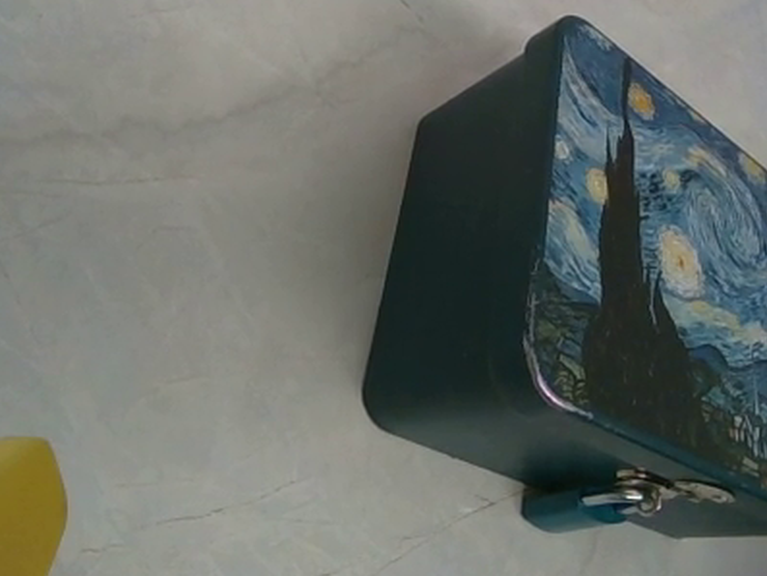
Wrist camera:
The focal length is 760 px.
Input: Is the claim 'the blue swirly-painting box located at x=679, y=258 is not on the right side of the photo' correct?
Output: no
Input: From the wrist camera's view, on which side of the gripper, right or left, could another object sit without sharing the padlock located at x=624, y=499's side?
Output: left
